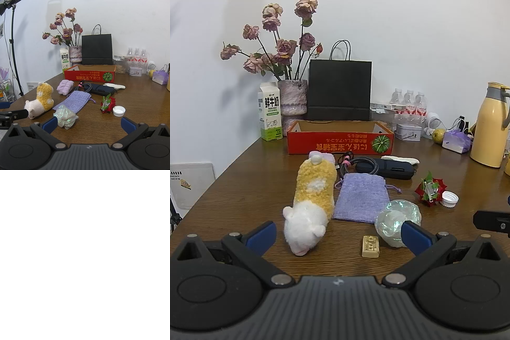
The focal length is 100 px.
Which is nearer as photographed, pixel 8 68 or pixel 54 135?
pixel 54 135

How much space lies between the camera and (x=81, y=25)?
0.807 m

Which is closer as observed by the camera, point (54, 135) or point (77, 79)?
point (54, 135)

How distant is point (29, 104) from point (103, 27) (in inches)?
32.77

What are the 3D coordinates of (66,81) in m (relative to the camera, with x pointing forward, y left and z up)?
(0.474, 0.093, 0.018)

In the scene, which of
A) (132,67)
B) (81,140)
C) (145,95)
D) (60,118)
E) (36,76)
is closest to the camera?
(81,140)

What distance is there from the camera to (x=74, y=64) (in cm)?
85.3

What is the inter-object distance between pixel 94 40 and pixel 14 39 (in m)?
1.311

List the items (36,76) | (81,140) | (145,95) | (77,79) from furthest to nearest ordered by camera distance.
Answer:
(36,76) > (77,79) > (145,95) > (81,140)

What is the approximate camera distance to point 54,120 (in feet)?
0.368

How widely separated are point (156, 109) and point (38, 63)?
1266 millimetres

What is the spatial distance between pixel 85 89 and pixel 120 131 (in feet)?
0.900

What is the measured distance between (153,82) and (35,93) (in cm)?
74.7

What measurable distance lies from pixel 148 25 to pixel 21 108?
1.087 meters

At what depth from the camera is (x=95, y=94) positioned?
43.3 centimetres

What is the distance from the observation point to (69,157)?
41 millimetres

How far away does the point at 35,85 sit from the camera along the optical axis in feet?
4.144

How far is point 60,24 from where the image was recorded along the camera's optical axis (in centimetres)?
63.5

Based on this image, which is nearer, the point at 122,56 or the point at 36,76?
the point at 122,56

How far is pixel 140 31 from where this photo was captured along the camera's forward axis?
2.149 ft

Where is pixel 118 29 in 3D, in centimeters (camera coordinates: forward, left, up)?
(72.1, -28.5, 49.7)

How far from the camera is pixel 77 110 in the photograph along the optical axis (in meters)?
0.321

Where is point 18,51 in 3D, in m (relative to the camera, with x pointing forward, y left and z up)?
(1.177, 1.037, 0.546)
